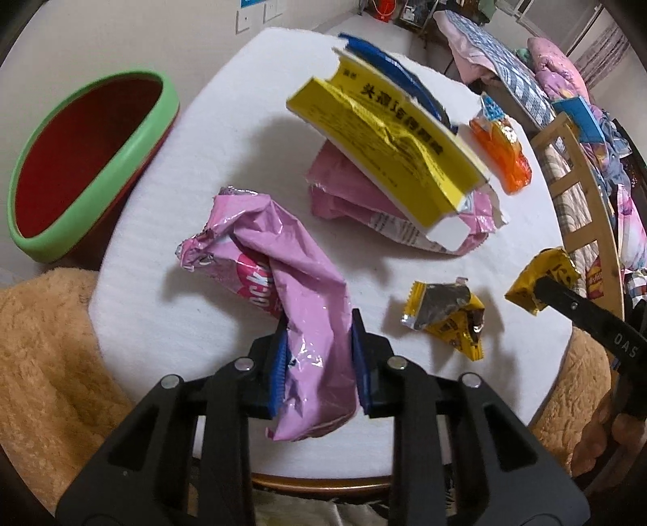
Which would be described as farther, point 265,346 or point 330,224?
point 330,224

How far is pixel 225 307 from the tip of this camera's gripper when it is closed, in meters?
0.062

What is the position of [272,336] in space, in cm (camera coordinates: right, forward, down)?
(-2.0, 9.5, 3.3)

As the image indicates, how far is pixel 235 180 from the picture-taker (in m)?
0.176

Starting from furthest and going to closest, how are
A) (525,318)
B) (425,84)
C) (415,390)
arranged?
(425,84), (525,318), (415,390)

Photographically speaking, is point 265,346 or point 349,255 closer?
point 265,346

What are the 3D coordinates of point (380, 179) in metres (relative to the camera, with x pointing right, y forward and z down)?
(0.034, 0.138, -0.044)

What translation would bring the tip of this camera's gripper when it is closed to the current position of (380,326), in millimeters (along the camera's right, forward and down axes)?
(40, 31, 15)

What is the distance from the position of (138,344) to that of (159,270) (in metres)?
0.054

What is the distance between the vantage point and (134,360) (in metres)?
0.119

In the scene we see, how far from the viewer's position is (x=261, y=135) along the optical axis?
0.195m

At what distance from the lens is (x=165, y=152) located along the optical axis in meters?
0.171

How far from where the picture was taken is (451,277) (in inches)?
7.32

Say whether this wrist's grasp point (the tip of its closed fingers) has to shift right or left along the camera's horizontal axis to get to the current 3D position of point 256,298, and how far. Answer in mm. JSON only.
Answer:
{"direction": "left", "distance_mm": 33}

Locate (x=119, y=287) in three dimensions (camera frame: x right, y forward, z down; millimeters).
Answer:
(-142, 131, 24)

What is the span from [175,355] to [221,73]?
0.971 feet

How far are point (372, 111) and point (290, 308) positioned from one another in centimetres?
11.4

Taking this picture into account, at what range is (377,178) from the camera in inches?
5.43

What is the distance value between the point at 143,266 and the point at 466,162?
214 millimetres

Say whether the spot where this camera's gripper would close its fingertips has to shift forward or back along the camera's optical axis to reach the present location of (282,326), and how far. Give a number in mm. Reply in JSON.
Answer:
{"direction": "back", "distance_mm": 31}

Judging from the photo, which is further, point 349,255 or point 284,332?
point 349,255

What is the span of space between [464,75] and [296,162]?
28.72 inches

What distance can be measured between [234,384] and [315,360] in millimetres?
39

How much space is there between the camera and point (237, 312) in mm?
146

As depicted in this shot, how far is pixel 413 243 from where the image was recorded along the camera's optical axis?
168 mm

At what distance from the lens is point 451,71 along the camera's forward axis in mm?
673

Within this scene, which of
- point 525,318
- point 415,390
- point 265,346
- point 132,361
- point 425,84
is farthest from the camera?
point 425,84
